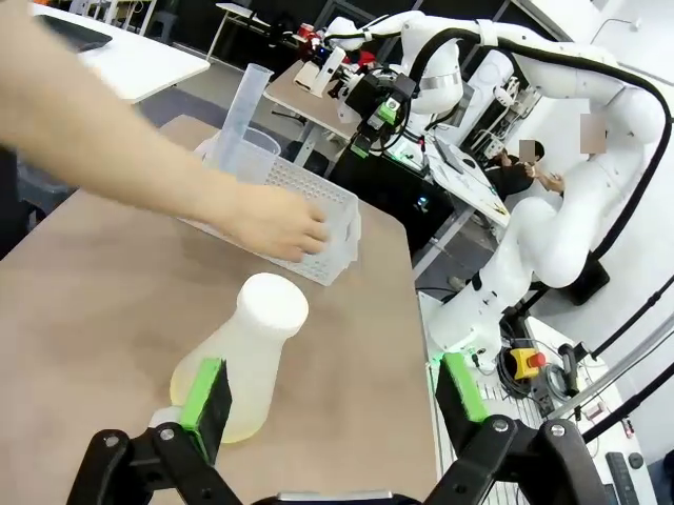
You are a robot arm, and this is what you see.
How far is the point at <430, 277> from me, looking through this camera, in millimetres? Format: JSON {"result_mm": 2743}
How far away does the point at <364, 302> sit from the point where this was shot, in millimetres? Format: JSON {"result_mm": 614}
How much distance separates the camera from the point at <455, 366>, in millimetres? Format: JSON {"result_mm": 128}
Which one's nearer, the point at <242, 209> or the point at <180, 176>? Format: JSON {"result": "point at <180, 176>"}
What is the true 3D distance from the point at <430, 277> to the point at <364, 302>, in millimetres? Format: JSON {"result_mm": 2228}
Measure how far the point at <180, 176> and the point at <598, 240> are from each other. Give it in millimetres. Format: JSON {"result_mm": 3330}
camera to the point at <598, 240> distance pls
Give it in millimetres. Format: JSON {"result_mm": 2667}
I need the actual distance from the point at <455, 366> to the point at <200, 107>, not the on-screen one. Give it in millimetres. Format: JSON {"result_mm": 3399}
